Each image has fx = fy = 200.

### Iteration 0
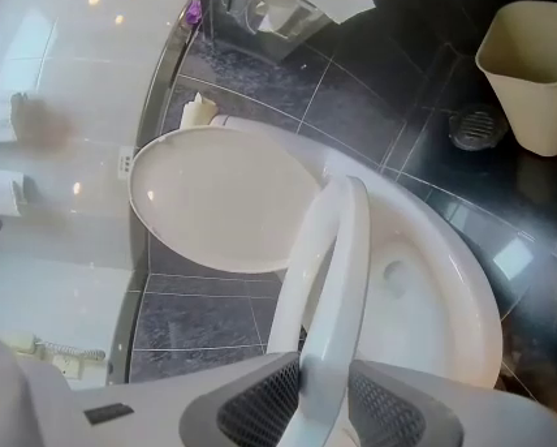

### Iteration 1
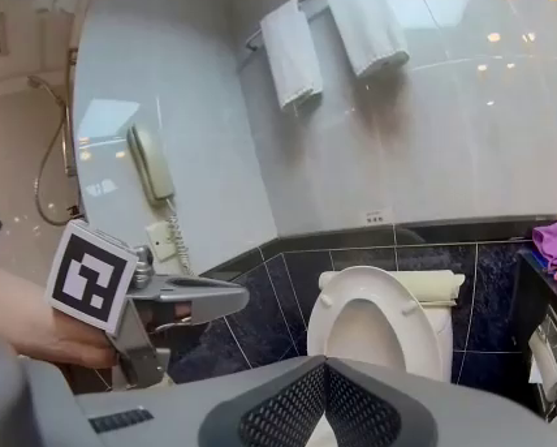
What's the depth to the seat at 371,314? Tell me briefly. It's 0.386 m away.
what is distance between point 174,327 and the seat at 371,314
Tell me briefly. Just about 0.397 m.
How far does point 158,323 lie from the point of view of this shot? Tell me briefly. I'd estimate 0.163 m.
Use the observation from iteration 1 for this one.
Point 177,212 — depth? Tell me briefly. Roughly 0.551 m from the viewpoint.
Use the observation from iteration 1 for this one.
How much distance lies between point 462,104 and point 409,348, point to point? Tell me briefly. Roughly 0.601 m in a straight line.
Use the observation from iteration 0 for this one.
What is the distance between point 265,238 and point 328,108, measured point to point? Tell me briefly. Roughly 0.493 m.
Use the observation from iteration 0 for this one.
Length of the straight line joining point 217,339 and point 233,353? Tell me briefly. Somewhere around 0.075 m.
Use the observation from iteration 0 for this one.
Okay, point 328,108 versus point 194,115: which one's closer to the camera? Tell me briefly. It looks like point 194,115 is nearer.
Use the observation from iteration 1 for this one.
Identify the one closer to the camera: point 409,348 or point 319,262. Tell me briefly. Closer: point 409,348
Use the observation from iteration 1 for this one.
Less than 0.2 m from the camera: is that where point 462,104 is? No.
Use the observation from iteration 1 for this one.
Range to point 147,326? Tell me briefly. Point 147,326 sits about 0.157 m away.
